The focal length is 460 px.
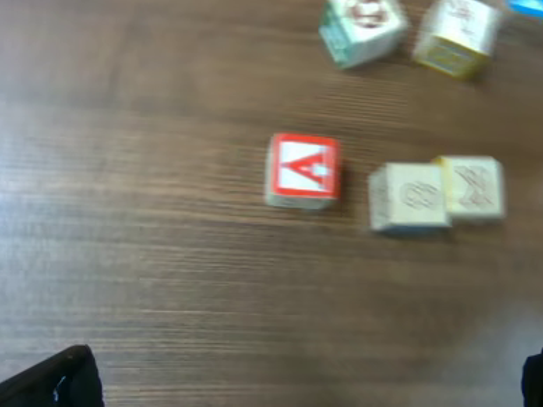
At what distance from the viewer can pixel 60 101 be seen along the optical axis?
23.4 centimetres

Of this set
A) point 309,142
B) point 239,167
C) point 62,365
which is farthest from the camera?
point 239,167

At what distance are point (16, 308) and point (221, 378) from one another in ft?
0.319

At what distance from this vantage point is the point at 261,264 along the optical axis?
229 mm

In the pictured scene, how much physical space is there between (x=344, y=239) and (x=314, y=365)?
0.215ft

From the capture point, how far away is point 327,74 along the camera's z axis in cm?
25.3

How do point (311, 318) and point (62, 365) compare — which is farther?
point (311, 318)

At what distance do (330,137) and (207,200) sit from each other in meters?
0.074

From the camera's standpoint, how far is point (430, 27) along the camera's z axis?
248 mm

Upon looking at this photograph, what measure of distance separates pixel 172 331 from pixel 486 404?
167mm

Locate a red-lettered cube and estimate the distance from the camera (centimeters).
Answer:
[300, 169], 21.0 centimeters

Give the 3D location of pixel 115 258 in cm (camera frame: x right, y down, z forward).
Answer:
(-7.3, 2.6, 22.3)

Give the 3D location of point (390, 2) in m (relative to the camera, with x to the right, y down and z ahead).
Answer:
(0.062, -0.105, 0.231)

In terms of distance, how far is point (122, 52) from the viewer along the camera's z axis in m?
0.242

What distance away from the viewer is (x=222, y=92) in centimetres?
24.4

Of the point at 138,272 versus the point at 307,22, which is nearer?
the point at 138,272

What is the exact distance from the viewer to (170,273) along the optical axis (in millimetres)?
224

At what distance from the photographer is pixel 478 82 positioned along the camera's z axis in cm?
26.3
